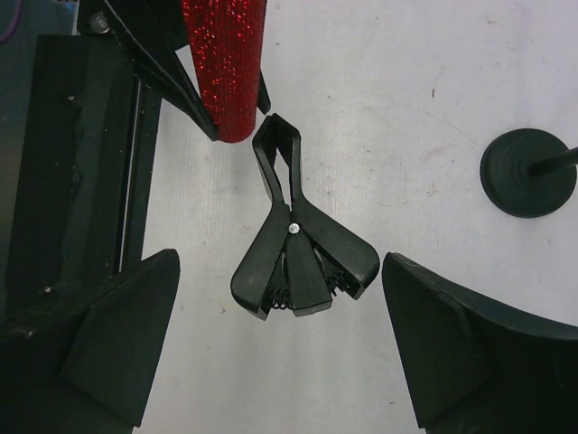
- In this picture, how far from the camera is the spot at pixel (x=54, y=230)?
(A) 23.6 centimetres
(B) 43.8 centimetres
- (B) 43.8 centimetres
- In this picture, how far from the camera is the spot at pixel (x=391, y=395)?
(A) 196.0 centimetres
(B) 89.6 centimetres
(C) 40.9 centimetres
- (C) 40.9 centimetres
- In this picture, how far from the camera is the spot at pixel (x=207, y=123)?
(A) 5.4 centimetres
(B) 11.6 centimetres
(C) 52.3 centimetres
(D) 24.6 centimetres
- (D) 24.6 centimetres
